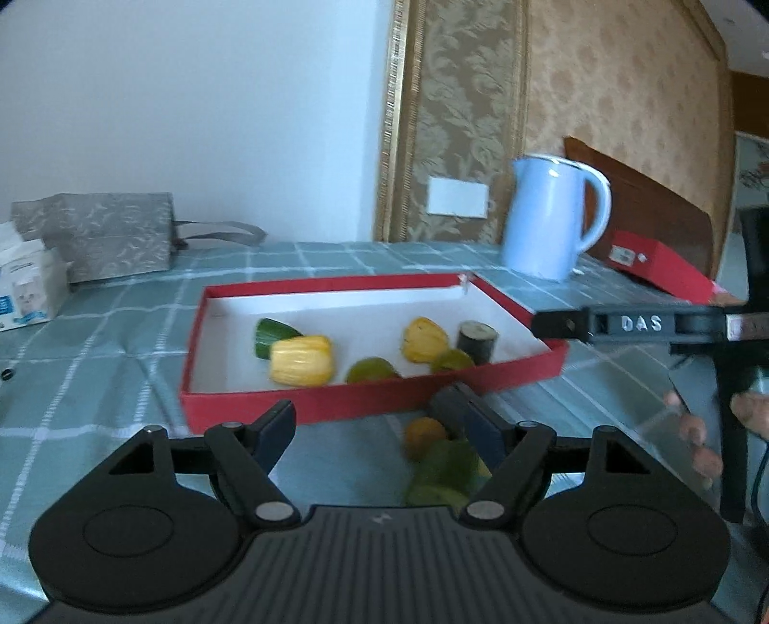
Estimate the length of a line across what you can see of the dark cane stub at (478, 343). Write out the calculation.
True size: about 3.3 cm
Endpoints: (457, 337), (494, 348)
Apparent size = sqrt((494 - 457)^2 + (348 - 337)^2) = 39 px
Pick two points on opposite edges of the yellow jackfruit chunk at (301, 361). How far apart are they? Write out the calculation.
True size: about 4.9 cm
Endpoints: (269, 361), (334, 361)
Apparent size = 334 - 269 = 65 px
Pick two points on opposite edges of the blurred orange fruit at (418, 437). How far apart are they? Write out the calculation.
True size: about 2.7 cm
Endpoints: (403, 450), (438, 422)
Apparent size = sqrt((438 - 403)^2 + (450 - 422)^2) = 45 px
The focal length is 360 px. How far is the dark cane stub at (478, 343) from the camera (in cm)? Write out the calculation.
Distance = focal length * true size / apparent size = 360 * 3.3 / 39 = 30.5 cm
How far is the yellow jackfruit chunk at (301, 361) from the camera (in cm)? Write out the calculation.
Distance = focal length * true size / apparent size = 360 * 4.9 / 65 = 27.1 cm
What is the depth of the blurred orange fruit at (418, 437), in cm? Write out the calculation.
Distance = focal length * true size / apparent size = 360 * 2.7 / 45 = 21.6 cm
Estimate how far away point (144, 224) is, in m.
0.428
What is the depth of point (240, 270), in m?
0.491
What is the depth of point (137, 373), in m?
0.250
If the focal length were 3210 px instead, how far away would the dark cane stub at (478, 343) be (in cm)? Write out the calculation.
Distance = focal length * true size / apparent size = 3210 * 3.3 / 39 = 271.6 cm
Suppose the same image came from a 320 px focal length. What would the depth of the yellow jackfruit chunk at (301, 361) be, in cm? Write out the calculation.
Distance = focal length * true size / apparent size = 320 * 4.9 / 65 = 24.1 cm
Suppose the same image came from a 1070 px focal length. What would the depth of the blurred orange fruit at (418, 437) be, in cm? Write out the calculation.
Distance = focal length * true size / apparent size = 1070 * 2.7 / 45 = 64.2 cm
